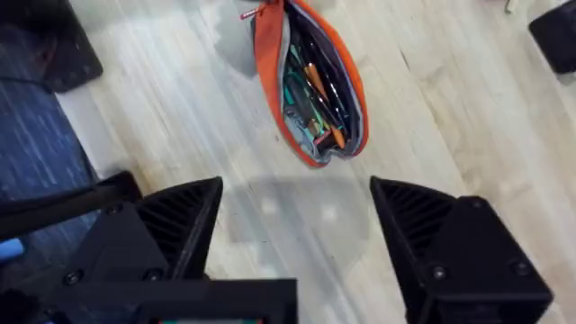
the spot at pixel (49, 141) observed depth ... 126.5 centimeters
the spot at pixel (451, 77) observed depth ... 46.7 centimeters
the spot at pixel (220, 156) observed depth ... 45.0 centimeters
the spot at pixel (472, 56) observed depth ... 46.8 centimeters
the spot at pixel (232, 30) observed depth ... 44.8 centimeters
